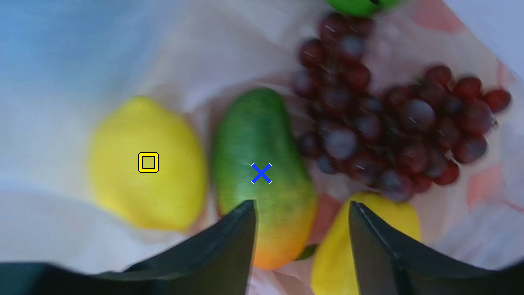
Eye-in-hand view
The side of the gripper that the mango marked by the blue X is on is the left.
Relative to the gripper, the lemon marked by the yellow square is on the left.
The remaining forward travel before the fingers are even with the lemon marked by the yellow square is 37 mm.
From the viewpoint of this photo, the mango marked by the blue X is 190 mm away.
